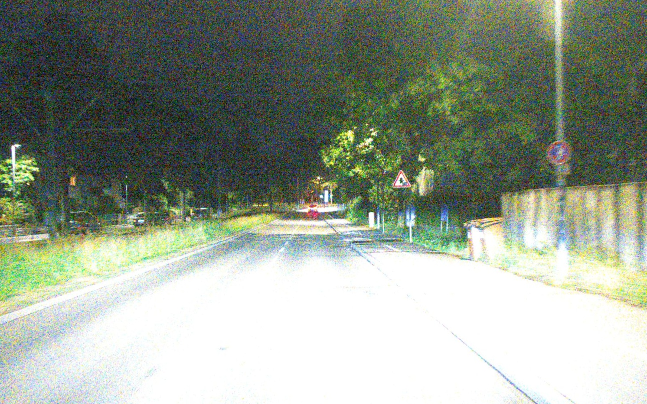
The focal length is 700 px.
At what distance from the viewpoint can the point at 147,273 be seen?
695 inches

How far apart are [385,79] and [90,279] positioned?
1366cm

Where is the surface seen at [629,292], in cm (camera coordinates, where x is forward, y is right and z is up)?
(1058, 464, -131)

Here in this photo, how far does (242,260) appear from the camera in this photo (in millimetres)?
22711

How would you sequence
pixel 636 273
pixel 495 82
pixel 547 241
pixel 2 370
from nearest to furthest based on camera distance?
1. pixel 2 370
2. pixel 636 273
3. pixel 547 241
4. pixel 495 82

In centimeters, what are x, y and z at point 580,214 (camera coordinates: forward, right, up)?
(1505, 552, -27)

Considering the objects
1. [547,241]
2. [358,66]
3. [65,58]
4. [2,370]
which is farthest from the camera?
[65,58]

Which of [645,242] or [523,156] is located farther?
[523,156]

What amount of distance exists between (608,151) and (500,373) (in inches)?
876

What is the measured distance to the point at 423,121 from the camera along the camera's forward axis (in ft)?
83.4

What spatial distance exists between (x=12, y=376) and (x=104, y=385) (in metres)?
1.01

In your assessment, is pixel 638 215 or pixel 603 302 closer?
pixel 603 302

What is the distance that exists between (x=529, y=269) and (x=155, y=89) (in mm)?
55214

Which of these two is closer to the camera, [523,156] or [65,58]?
[523,156]

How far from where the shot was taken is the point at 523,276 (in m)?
14.8

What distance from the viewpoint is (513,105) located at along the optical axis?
23393 millimetres

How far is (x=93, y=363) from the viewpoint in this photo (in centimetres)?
709

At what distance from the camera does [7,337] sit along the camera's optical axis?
27.8 feet

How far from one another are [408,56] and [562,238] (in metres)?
10.5

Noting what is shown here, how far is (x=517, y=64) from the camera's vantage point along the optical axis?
2427cm

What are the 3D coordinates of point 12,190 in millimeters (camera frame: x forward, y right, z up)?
(52006, -23074, 801)

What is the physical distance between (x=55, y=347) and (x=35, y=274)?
5552 mm

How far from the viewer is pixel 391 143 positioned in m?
25.9
